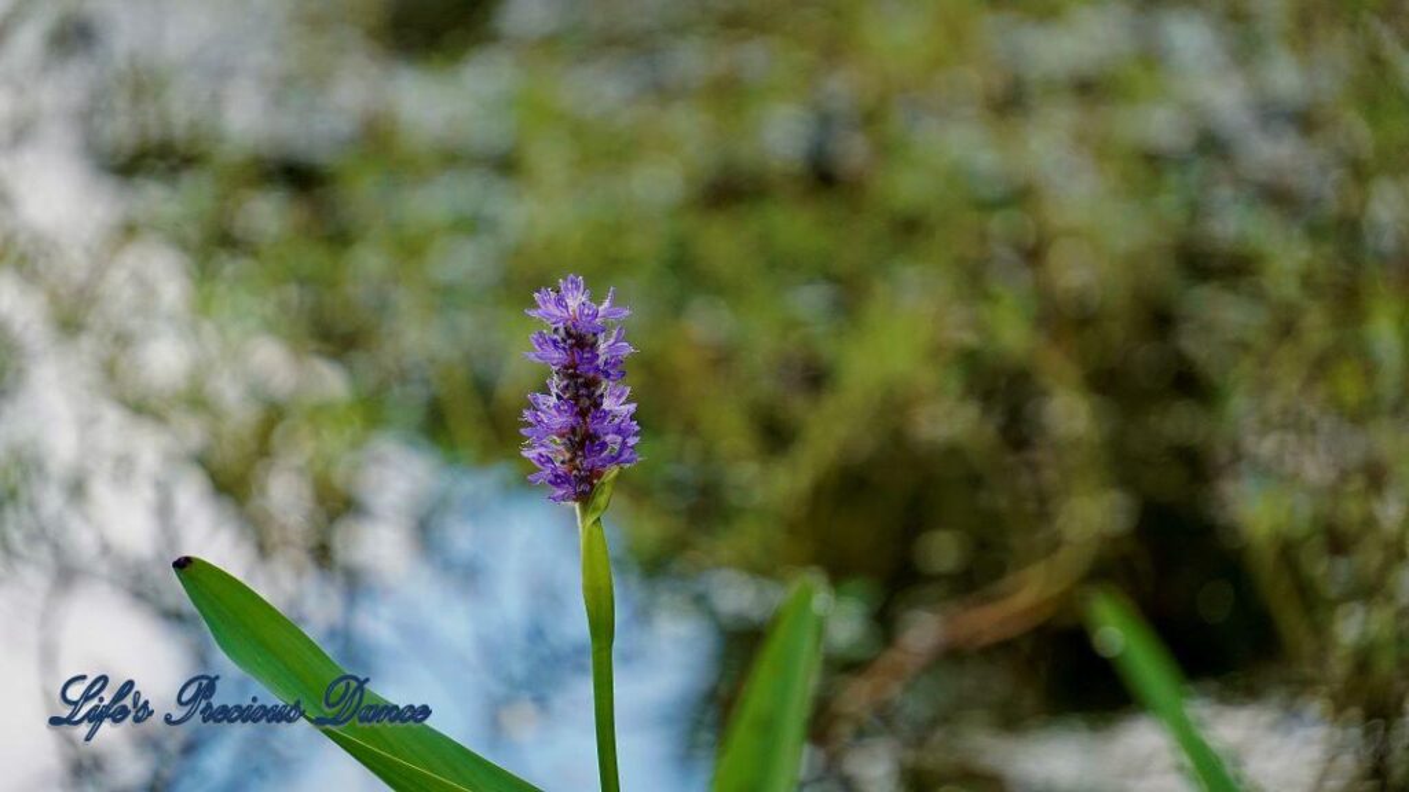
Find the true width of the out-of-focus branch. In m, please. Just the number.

0.03

